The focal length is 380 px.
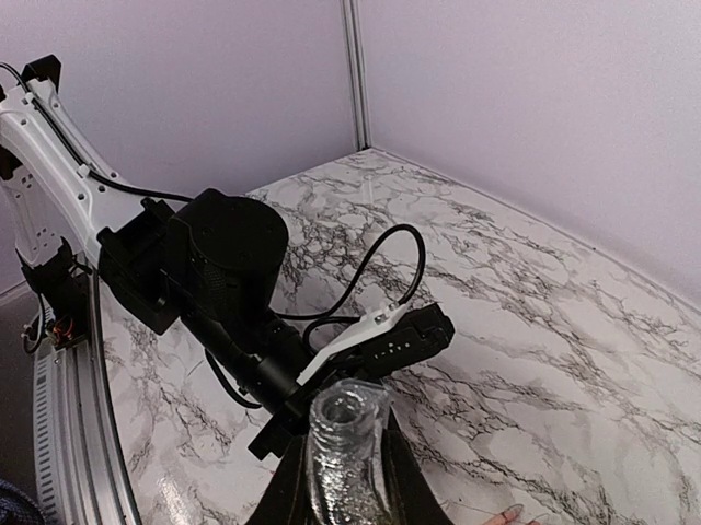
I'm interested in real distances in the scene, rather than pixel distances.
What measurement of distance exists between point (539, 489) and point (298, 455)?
0.313 metres

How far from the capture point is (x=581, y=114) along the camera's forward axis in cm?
47.9

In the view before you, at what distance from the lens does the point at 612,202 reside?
491 millimetres

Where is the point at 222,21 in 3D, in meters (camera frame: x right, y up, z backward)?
(-0.249, 0.503, -0.662)

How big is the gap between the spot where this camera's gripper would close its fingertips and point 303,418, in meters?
0.122

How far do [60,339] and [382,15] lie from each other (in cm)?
90.2

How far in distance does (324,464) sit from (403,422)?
0.306 meters

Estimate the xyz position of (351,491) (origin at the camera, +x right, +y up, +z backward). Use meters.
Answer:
(0.002, -0.046, -0.066)

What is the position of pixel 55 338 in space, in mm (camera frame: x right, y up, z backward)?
(-452, -124, -471)

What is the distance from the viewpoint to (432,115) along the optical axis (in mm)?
761

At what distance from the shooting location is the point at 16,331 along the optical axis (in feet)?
1.666

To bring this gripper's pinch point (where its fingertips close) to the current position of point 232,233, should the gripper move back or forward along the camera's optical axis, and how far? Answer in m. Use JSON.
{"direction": "forward", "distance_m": 0.113}

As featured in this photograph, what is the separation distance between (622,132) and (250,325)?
56.1cm

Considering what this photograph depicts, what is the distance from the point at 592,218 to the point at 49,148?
72.1 cm

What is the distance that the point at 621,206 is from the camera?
47.8 cm

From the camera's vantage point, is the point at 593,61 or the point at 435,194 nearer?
the point at 593,61

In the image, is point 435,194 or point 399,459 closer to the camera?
point 399,459

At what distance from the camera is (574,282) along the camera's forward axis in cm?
47.0

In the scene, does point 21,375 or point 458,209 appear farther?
point 458,209

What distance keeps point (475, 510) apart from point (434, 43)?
76.6 cm

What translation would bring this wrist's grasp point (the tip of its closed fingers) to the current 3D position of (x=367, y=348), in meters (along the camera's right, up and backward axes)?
(0.014, 0.002, -0.116)

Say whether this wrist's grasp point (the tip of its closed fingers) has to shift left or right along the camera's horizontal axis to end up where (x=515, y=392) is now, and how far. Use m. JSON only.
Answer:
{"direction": "right", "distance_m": 0.182}

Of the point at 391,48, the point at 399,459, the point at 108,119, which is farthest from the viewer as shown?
the point at 391,48

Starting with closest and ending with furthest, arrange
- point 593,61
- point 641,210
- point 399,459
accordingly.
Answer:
point 399,459, point 593,61, point 641,210

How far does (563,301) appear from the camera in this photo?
44.5cm

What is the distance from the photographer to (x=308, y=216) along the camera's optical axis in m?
0.696

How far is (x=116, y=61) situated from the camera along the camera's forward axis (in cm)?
57.6
